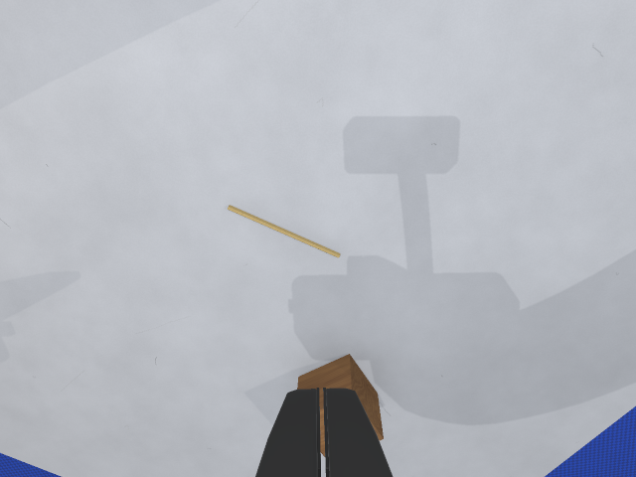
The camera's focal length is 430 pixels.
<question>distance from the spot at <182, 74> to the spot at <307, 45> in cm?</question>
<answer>7.0 cm</answer>
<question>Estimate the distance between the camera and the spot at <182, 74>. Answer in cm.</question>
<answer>23.2 cm</answer>
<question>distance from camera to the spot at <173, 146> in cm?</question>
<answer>24.9 cm</answer>
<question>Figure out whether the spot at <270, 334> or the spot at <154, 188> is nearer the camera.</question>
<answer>the spot at <154, 188></answer>
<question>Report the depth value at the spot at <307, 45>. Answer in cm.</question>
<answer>22.4 cm</answer>
